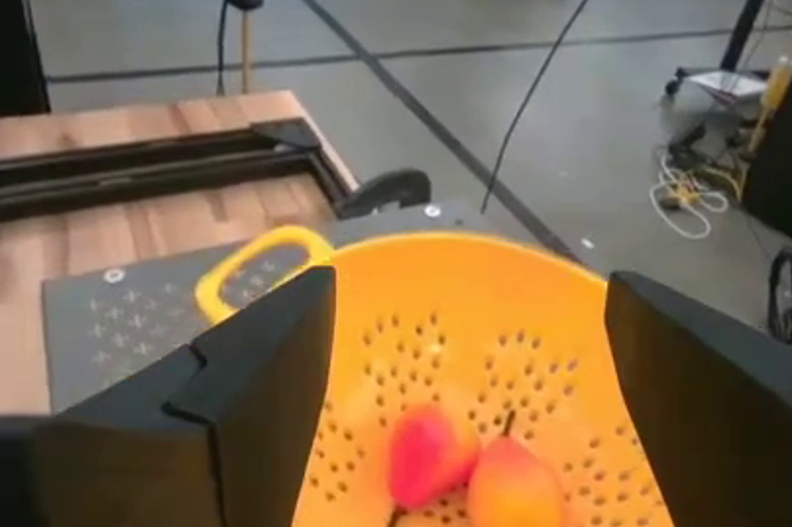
forward distance from fingertips along the tool axis to the colander near column 470, row 333: 12.1 centimetres.
Cam-frame fingertip up/down to face the colander near column 470, row 333: Down.
